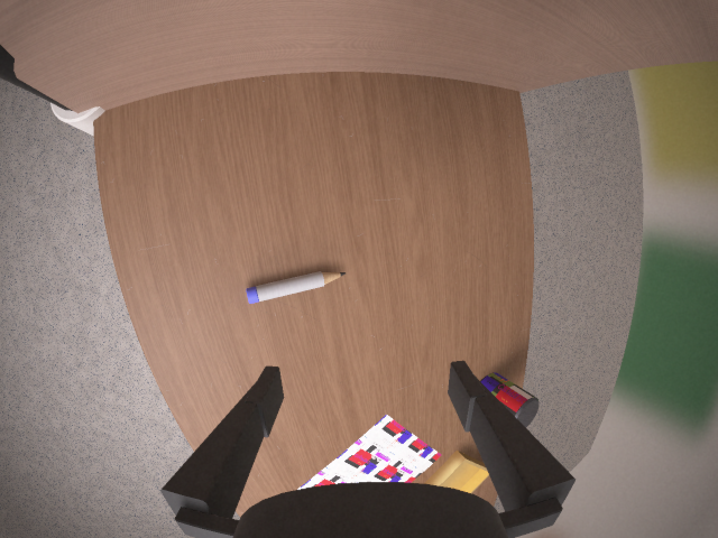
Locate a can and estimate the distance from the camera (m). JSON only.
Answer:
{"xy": [513, 397], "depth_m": 0.443}

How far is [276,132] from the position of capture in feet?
1.02

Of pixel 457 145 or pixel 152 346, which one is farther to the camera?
pixel 457 145

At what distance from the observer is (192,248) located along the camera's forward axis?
30.1cm

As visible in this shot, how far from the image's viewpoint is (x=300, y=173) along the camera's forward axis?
329mm

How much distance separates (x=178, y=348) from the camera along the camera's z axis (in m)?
0.31

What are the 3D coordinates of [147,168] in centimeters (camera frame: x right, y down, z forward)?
(-22.6, -10.7, 26.4)

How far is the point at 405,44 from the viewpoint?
0.838ft

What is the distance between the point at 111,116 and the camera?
232 mm

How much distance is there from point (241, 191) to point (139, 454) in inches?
68.25

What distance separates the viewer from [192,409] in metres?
0.33

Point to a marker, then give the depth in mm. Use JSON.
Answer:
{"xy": [290, 286], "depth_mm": 333}

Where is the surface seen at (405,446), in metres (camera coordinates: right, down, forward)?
(0.083, 0.316, 0.481)

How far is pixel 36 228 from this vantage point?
2.642 ft

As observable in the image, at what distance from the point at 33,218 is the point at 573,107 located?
11.659 ft

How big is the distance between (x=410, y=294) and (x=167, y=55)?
0.39 m

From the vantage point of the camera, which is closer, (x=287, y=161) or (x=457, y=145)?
(x=287, y=161)

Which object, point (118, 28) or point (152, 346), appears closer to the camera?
point (118, 28)

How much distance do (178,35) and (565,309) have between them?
2.88m
